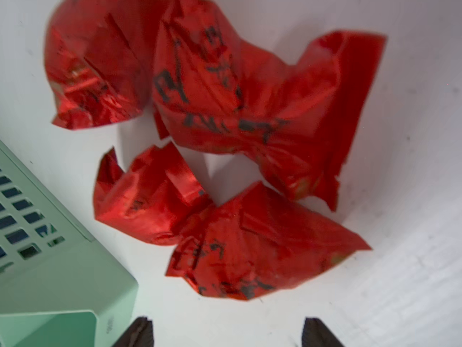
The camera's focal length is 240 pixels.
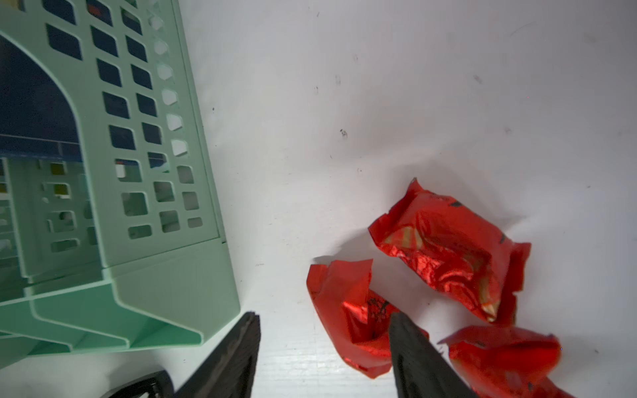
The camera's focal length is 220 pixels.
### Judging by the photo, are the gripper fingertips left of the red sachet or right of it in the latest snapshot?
left

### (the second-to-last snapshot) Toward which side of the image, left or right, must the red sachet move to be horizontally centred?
right

